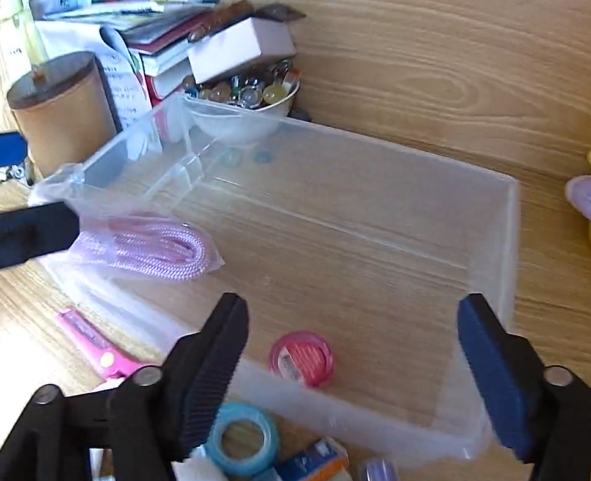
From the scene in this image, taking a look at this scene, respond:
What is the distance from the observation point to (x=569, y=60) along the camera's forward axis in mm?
224

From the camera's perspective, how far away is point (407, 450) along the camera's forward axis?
0.142 meters

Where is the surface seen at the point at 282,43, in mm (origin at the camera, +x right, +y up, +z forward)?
(-17, 175, 307)

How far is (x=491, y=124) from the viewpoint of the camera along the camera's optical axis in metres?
0.301

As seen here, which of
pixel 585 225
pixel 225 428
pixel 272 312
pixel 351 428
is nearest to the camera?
pixel 351 428

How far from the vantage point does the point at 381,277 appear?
0.806 ft

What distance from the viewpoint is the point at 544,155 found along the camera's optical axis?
0.295 m

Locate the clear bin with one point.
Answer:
[508,242]

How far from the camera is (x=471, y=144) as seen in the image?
0.324m

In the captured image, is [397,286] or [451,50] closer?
[397,286]

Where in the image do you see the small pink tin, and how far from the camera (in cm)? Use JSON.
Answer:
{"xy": [301, 358], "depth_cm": 19.6}

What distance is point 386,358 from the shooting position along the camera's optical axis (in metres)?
0.208

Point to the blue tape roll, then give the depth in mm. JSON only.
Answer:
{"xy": [243, 437], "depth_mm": 179}

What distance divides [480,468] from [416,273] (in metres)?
0.135

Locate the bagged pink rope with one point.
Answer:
(144, 245)

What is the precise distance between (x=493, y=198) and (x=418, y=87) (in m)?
0.153

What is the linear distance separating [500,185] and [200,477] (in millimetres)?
221

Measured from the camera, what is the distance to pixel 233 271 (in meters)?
0.257

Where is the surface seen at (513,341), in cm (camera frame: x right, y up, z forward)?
(5.3, -2.7, 8.0)

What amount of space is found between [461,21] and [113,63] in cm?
30.3

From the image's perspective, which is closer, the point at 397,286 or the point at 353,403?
the point at 353,403
